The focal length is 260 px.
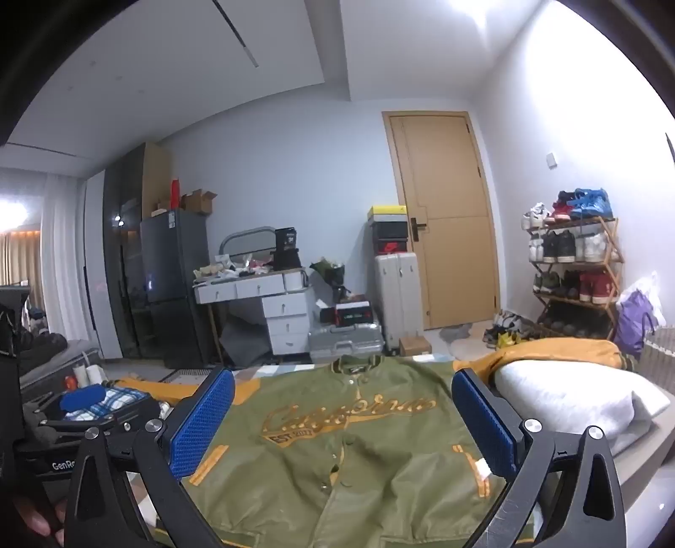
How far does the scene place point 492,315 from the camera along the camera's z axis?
2108 millimetres

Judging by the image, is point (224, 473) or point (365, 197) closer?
point (224, 473)

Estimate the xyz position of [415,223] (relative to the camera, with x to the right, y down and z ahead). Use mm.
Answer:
(565, -557, 2033)

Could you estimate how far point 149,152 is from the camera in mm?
1672

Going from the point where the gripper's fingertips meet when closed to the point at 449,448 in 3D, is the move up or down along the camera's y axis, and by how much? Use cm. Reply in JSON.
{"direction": "down", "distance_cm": 19.9}

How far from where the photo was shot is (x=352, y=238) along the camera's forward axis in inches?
81.56

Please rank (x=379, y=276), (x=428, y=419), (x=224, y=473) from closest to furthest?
1. (x=224, y=473)
2. (x=428, y=419)
3. (x=379, y=276)

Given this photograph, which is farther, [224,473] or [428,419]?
[428,419]

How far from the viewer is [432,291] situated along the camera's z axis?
211.1 centimetres

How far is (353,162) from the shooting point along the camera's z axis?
1.98 m

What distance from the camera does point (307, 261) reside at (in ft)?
6.92

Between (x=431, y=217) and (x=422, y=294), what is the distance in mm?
643

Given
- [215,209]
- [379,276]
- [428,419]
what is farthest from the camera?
[215,209]

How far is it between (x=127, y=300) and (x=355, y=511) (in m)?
2.64

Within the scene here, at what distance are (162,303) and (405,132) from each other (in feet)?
8.24

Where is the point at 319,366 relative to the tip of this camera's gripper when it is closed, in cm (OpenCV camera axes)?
(-8.2, 19.1, 64.5)

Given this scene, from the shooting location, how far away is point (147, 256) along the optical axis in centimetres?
172.2

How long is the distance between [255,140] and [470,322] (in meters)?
2.53

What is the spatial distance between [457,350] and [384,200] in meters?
1.28

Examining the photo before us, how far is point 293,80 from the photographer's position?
1.62m

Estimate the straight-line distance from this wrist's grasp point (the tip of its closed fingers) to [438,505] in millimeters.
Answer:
260

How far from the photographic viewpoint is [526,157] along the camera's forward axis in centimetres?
134.0

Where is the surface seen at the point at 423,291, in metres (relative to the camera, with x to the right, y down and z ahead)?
(0.648, 0.002, 2.116)

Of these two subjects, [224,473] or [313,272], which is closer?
[224,473]

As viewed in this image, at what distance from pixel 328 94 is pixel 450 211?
1522 millimetres

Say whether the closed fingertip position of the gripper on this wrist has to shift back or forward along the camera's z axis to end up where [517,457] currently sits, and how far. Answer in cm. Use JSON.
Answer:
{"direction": "back", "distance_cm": 7.0}

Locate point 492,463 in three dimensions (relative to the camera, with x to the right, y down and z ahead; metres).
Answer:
(0.055, 0.065, 0.071)
